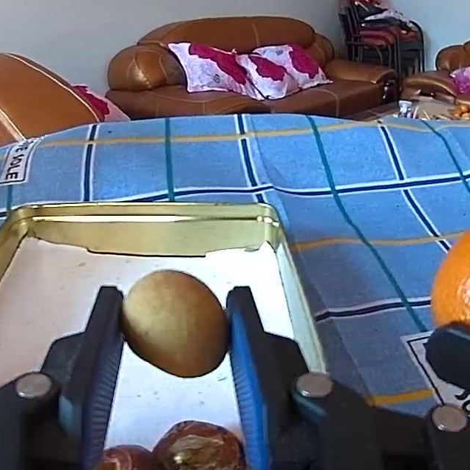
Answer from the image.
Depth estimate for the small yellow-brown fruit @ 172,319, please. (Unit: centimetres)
Approx. 10.4 centimetres.

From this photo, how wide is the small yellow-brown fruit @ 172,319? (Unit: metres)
Approx. 0.029 metres.

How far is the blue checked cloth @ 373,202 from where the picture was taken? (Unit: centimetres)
Approx. 40.1 centimetres.

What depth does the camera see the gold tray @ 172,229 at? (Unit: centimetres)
Approx. 33.7 centimetres.

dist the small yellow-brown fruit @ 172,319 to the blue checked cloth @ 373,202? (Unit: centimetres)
Approx. 35.2 centimetres.

